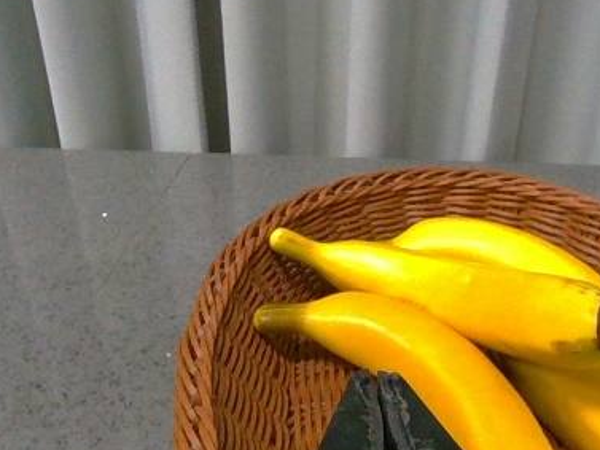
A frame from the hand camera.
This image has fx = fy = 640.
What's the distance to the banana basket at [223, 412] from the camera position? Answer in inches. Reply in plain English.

The range from the camera to the banana basket at [223, 412] is 9.9 in.

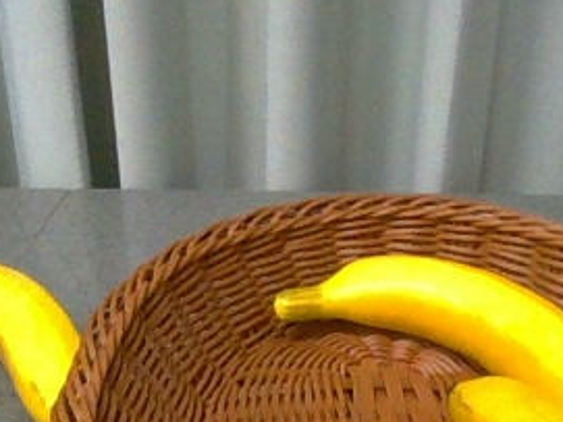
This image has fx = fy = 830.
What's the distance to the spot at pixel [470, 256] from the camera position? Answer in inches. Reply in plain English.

The range from the camera to the spot at pixel [470, 256] is 16.9 in.

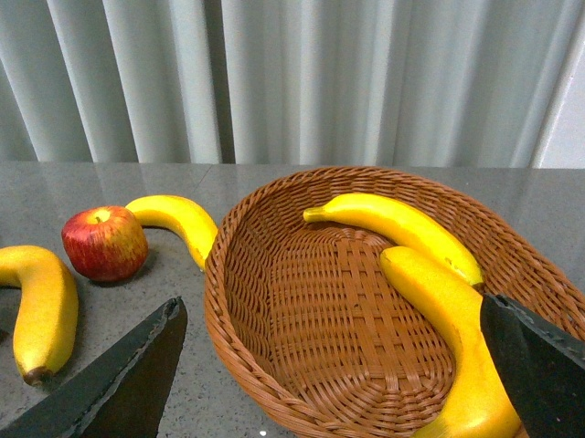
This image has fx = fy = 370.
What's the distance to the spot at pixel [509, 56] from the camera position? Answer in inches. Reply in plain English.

The range from the camera to the spot at pixel [509, 56] is 22.4 in.

